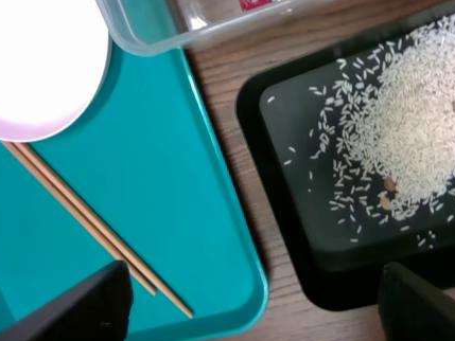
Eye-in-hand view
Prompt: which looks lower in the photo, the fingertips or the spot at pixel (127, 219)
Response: the fingertips

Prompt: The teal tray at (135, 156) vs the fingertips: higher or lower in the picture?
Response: higher

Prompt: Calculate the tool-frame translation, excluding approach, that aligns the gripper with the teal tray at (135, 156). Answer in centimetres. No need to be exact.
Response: left: 11 centimetres, down: 6 centimetres

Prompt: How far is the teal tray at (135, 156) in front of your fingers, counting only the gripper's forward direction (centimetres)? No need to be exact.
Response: 20 centimetres

